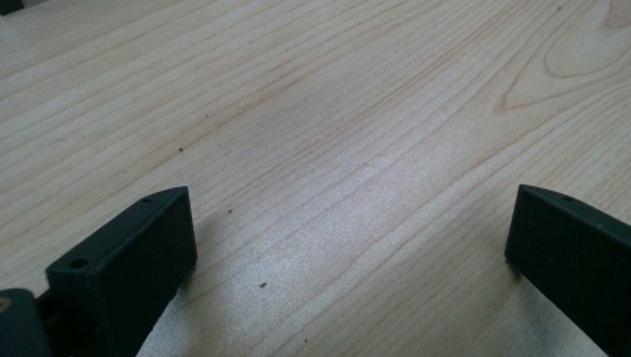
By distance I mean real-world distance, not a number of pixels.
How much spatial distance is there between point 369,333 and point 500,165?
69 mm

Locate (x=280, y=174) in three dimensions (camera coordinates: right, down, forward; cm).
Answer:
(-1.1, -0.1, 10.5)

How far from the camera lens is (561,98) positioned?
12.0 centimetres

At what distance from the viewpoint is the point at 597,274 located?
0.06m

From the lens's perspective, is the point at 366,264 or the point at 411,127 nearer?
the point at 366,264

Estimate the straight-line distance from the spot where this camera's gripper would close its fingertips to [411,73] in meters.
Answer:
0.06

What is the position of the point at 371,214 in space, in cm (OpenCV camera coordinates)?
(1.7, 1.1, 9.9)

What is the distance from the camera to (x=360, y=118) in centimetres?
11.5

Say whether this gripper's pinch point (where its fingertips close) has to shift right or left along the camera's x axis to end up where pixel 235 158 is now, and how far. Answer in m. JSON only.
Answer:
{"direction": "left", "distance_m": 0.036}

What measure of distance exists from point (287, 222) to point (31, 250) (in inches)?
2.92

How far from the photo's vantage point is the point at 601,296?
6.2 cm

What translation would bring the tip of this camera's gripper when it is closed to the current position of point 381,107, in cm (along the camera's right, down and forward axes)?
(1.4, -3.3, 0.4)

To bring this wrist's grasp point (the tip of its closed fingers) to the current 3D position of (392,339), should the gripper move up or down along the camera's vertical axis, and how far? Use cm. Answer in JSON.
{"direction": "down", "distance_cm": 3.4}

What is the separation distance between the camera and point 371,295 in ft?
0.29

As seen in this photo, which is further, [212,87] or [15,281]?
[212,87]

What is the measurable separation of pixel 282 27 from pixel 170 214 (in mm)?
98

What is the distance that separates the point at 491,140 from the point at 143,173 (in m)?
0.12

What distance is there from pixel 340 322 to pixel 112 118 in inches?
4.03

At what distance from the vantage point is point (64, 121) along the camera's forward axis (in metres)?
0.11

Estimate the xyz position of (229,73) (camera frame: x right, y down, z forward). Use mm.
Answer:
(-33, -40, 123)

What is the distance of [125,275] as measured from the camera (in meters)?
0.06

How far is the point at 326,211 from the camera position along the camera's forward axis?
0.10m

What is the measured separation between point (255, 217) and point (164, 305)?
0.116 feet

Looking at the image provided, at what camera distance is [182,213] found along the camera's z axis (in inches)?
2.97

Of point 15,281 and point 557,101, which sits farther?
point 557,101
